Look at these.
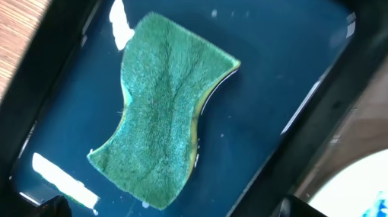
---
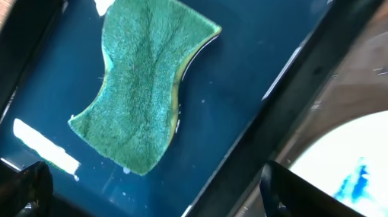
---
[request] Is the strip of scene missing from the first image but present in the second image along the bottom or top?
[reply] bottom
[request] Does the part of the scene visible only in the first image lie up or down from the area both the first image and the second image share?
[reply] up
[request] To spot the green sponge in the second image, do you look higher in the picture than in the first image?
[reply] yes
